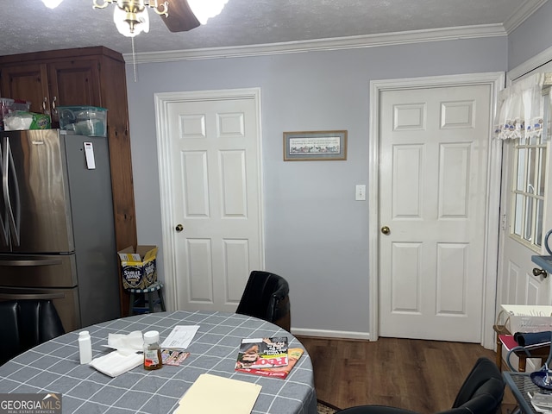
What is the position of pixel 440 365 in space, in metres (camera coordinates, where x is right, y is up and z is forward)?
(1.15, -1.10, 2.85)

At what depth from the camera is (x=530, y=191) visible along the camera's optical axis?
247cm

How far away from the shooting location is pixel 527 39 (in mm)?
2451

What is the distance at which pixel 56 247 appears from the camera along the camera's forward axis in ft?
9.52

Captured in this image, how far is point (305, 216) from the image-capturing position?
3254 millimetres

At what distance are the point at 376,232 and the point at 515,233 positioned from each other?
928 mm

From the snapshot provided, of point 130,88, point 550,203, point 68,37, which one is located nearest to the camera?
point 550,203

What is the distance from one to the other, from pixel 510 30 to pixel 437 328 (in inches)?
86.7

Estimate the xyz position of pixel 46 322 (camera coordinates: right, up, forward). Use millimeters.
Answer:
(-1112, -557, 1979)

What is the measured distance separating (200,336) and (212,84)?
83.6 inches

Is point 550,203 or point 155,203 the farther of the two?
point 155,203

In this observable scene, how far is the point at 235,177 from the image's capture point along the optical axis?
11.1 ft

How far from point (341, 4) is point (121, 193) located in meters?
2.22

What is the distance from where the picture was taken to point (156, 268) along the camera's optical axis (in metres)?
3.51

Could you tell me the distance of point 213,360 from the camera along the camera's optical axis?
1.63 meters

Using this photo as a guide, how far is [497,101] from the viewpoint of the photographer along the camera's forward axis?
2852 millimetres

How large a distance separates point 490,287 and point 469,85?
1483 millimetres

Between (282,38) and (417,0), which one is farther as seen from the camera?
(282,38)

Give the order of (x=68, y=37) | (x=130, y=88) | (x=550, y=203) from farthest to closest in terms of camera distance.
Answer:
1. (x=130, y=88)
2. (x=68, y=37)
3. (x=550, y=203)

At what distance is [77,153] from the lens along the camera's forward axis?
2.95m

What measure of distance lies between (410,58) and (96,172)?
250 cm

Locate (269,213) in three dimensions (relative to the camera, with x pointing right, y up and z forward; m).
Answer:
(-0.05, -0.05, 3.31)

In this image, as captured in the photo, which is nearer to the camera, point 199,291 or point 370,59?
point 370,59
